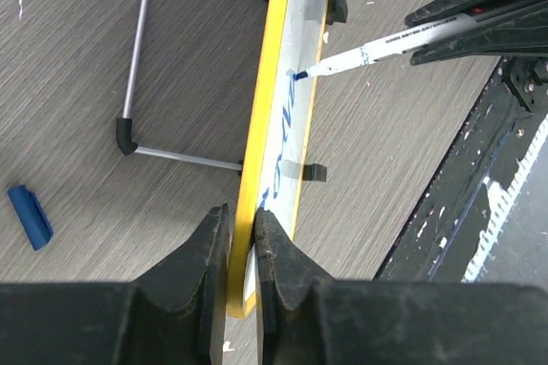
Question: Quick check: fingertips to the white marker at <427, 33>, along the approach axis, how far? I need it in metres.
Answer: Approximately 0.08 meters.

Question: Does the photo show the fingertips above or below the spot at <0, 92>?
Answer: In the photo, the fingertips are below the spot at <0, 92>.

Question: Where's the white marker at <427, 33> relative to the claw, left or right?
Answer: Hmm, right.

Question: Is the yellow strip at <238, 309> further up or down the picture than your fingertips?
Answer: In the picture, the yellow strip at <238, 309> appears further down.

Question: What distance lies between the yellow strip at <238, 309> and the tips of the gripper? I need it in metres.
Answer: Close to 0.03 meters.

